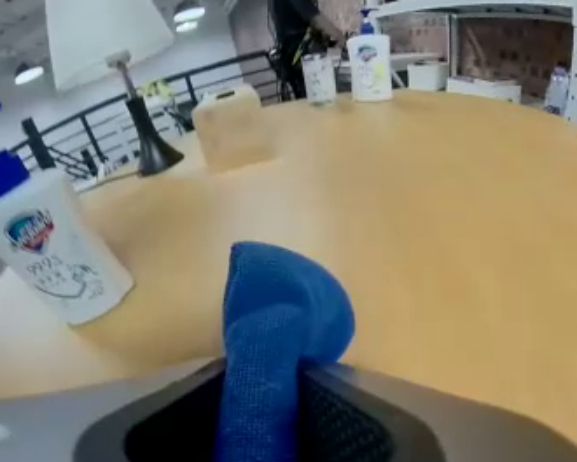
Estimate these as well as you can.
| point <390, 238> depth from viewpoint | 19.2 centimetres |
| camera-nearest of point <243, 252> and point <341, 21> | point <243, 252> |
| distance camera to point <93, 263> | 16.3 centimetres |
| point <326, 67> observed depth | 54.2 centimetres |
